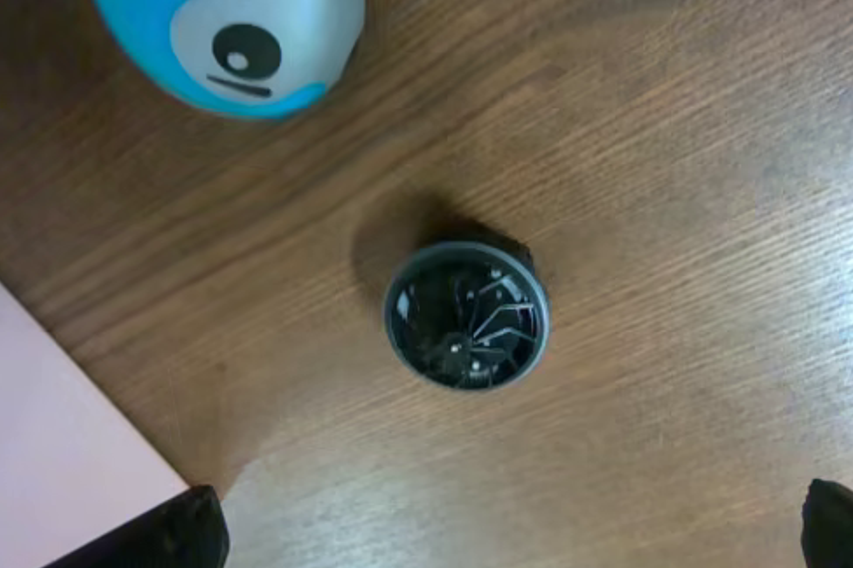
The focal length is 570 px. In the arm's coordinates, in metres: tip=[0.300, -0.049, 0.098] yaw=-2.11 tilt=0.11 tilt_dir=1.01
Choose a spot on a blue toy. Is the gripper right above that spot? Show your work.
Blue toy: at (245, 55)
Where the gripper would land: (531, 307)
Offset right in the image ≈ -0.061 m
Offset up in the image ≈ 0.071 m
Image right, in the arm's axes = (cos(yaw), sin(yaw)) = (cos(-2.11), sin(-2.11)) = (-0.513, -0.858)
Image up, in the arm's axes = (-sin(yaw), cos(yaw)) = (0.858, -0.513)
Move = offset right × image right + offset up × image up = -0.061 × (-0.513, -0.858) + 0.071 × (0.858, -0.513) = (0.092, 0.016) m
Target = tip + move = (0.300, -0.049) + (0.092, 0.016) = (0.392, -0.033) m
Distance to move = √(0.092² + 0.016²) = 0.093 m
Lined up (within 0.02 m)? 0.093 ≥ 0.02, so no
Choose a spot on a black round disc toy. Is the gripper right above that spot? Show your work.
Black round disc toy: at (465, 308)
Where the gripper would land: (531, 307)
Offset right in the image ≈ -0.020 m
Offset up in the image ≈ 0.000 m
Image right, in the arm's axes = (cos(yaw), sin(yaw)) = (cos(-2.11), sin(-2.11)) = (-0.513, -0.858)
Image up, in the arm's axes = (-sin(yaw), cos(yaw)) = (0.858, -0.513)
Move = offset right × image right + offset up × image up = -0.020 × (-0.513, -0.858) + 0.000 × (0.858, -0.513) = (0.010, 0.017) m
Target = tip + move = (0.300, -0.049) + (0.010, 0.017) = (0.310, -0.032) m
Distance to move = √(0.010² + 0.017²) = 0.01972 m
Lined up (within 0.02 m)? 0.01972 < 0.02, so yes
